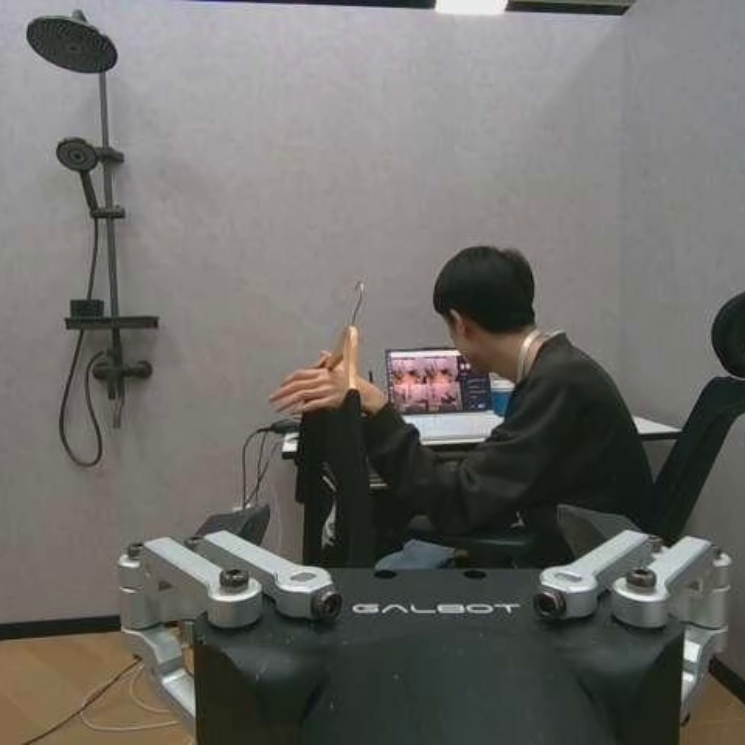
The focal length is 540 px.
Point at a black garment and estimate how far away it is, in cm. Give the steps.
Pixel: (567, 443)
Edges: (410, 508), (631, 417)
Span in pixels = √((631 − 410)² + (508 − 417)²) = 239 px
Real span ≈ 42.4 cm
Depth = focal length × real span ÷ span in pixels = 540 × 42.4 ÷ 239 = 95.8 cm
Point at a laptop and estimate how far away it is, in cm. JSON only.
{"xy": [435, 388], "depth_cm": 175.1}
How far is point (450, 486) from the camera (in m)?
0.939
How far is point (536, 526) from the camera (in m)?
0.954
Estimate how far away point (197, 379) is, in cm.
181.8
